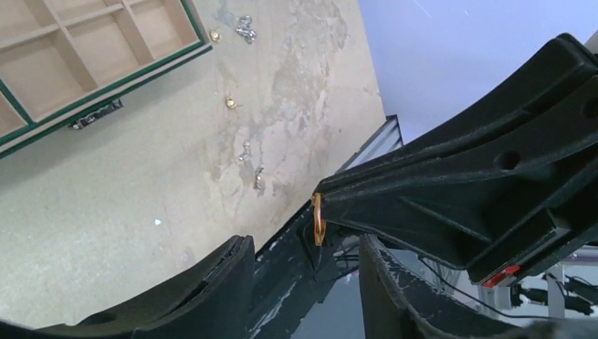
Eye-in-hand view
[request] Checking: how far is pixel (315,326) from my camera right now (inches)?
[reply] 20.2
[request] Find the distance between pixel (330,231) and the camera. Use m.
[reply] 0.551
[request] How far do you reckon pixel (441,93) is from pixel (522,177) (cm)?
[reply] 61.0
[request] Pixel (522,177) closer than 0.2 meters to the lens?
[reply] yes
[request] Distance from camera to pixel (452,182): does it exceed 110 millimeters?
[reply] yes
